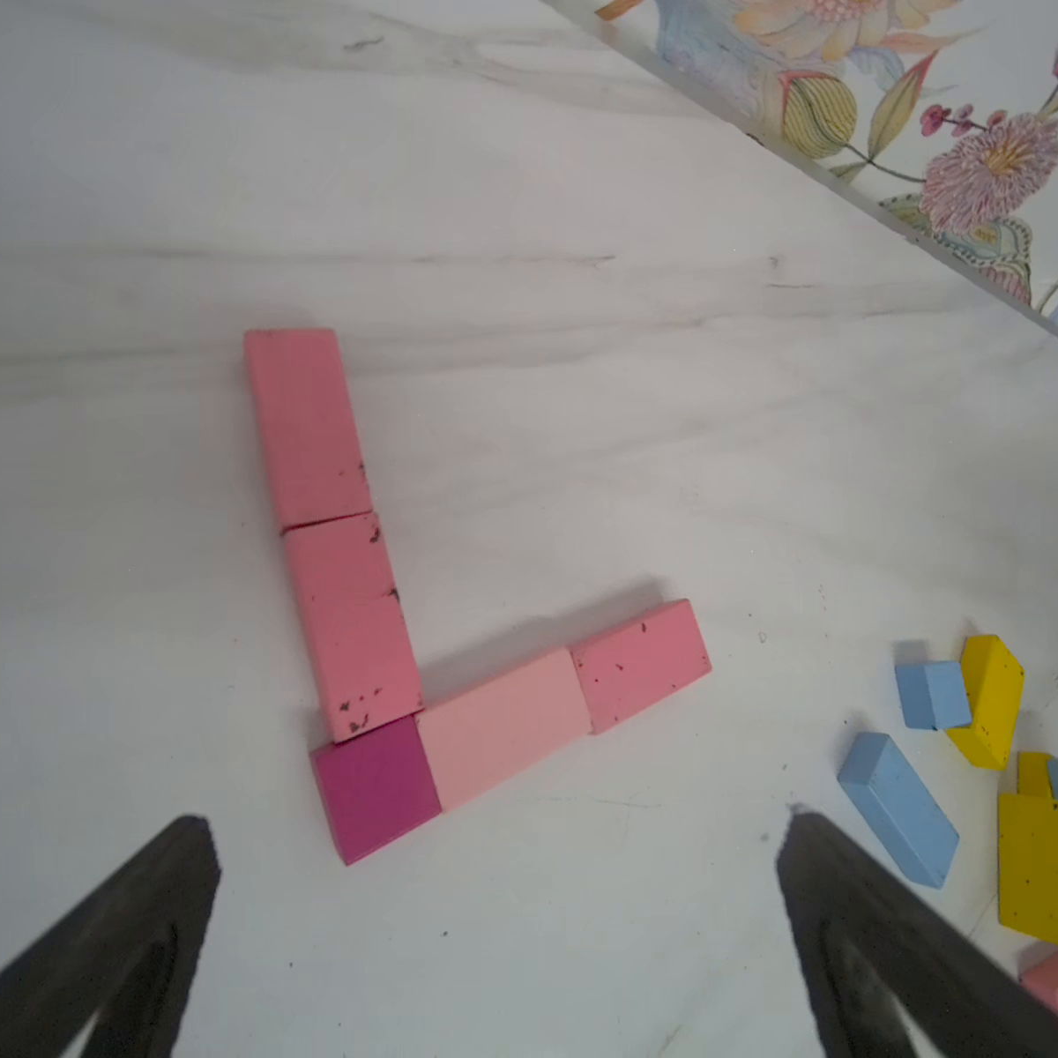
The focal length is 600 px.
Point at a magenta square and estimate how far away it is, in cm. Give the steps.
Location: (378, 786)
Opposite edges: (324, 805), (432, 774)
Apparent span = sqrt((432 - 324)^2 + (805 - 774)^2) = 112 px
True span: about 3.2 cm
Distance = focal length * true span / apparent span = 600 * 3.2 / 112 = 17.1 cm
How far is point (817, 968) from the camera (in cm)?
8.6
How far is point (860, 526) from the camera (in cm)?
31.6
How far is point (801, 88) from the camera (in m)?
0.378
